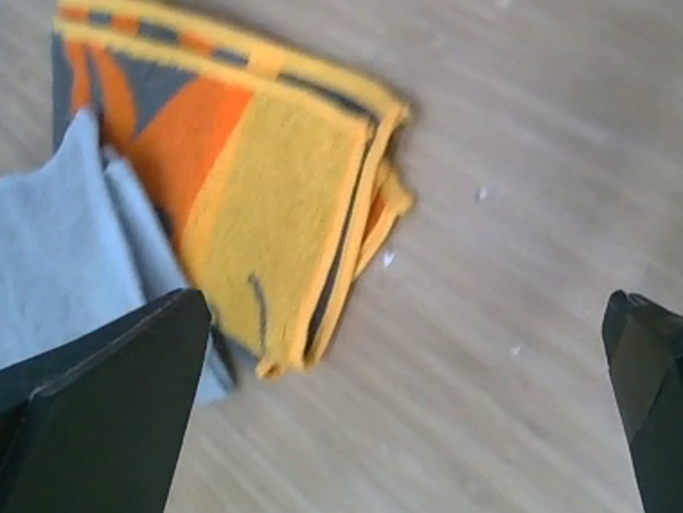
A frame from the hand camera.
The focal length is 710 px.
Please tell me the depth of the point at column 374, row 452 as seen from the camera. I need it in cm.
approximately 31.2 cm
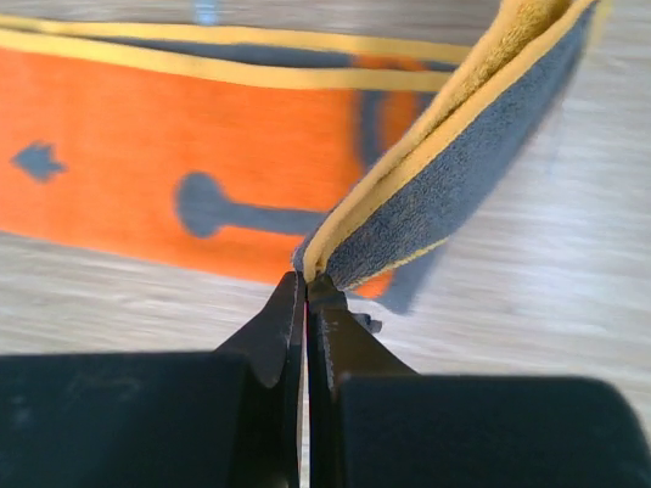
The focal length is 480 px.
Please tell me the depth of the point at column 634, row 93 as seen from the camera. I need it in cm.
approximately 21.1 cm
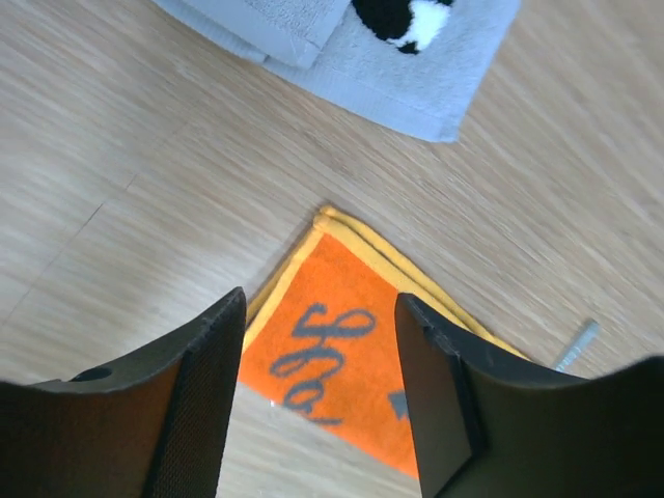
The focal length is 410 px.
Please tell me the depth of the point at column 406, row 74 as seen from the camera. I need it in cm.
approximately 23.2 cm
